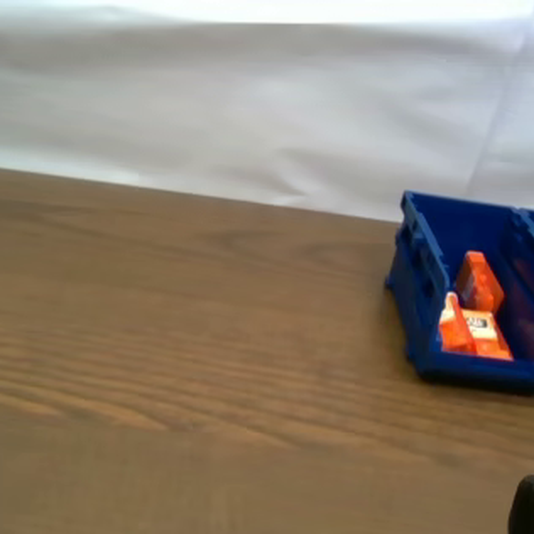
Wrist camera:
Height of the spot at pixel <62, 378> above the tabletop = 0.0 cm.
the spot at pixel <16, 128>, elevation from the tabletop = 4.8 cm.
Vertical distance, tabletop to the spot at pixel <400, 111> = 11.7 cm.
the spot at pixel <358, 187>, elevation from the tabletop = 3.3 cm.
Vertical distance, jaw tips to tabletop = 16.2 cm.
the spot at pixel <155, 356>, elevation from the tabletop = 0.0 cm.
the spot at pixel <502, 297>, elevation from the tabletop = 2.9 cm.
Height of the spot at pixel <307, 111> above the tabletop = 10.5 cm.
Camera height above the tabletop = 24.5 cm.
